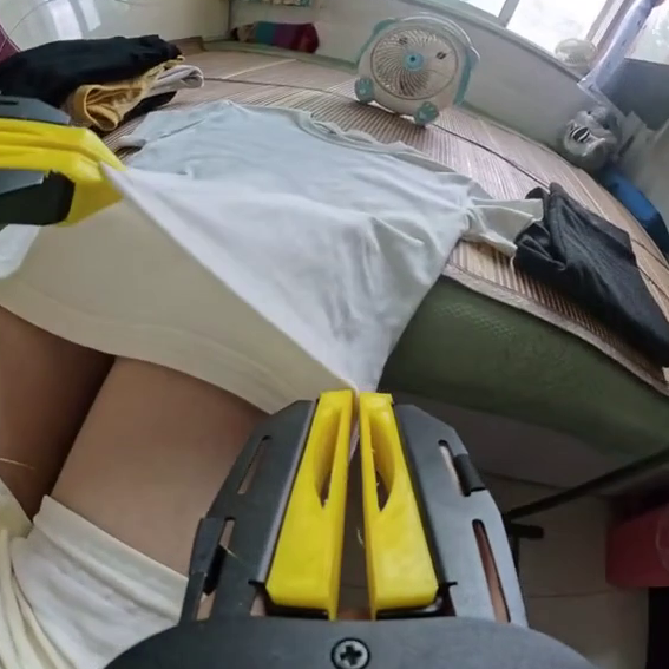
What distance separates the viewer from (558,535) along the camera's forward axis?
2.460 feet

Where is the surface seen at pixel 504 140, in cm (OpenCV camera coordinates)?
(66.4, -83.1, 115.4)

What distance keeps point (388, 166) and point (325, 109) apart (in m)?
0.33

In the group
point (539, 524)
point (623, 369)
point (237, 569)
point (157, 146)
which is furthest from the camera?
point (539, 524)

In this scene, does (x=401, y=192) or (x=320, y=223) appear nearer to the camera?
(x=320, y=223)

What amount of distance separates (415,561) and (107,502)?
6.82 inches

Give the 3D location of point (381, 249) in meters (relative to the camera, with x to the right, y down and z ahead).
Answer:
(0.053, -0.100, 0.381)

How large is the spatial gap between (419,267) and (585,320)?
0.980ft

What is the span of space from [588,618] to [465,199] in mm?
1243

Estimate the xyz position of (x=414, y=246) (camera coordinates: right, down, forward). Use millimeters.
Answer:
(101, -117, 419)

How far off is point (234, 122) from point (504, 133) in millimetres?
1281

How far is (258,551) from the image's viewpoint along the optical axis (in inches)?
2.35

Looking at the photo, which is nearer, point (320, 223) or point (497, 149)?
point (320, 223)

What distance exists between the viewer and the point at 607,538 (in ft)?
2.45

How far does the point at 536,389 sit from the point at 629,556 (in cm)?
90.8

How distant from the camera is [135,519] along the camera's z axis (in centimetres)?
13.8

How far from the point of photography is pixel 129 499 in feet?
0.48

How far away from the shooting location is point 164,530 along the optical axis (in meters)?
0.14

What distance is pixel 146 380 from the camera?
0.650 ft

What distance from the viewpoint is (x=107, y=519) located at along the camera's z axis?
0.14 m

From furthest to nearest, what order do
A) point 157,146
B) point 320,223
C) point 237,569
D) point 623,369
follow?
point 157,146 > point 623,369 > point 320,223 > point 237,569

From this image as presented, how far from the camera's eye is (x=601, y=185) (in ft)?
4.39

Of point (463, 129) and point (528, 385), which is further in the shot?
point (463, 129)
